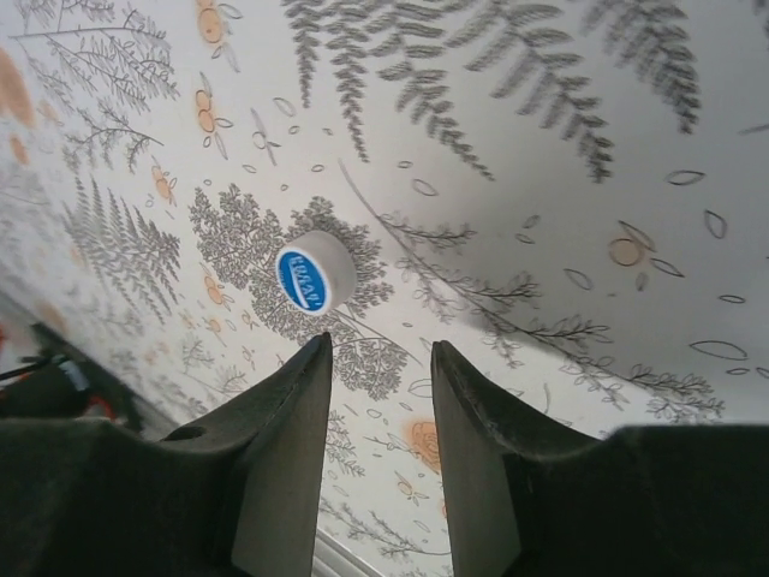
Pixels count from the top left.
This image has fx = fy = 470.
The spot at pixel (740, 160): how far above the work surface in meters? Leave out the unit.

0.00

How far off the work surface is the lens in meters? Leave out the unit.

0.12

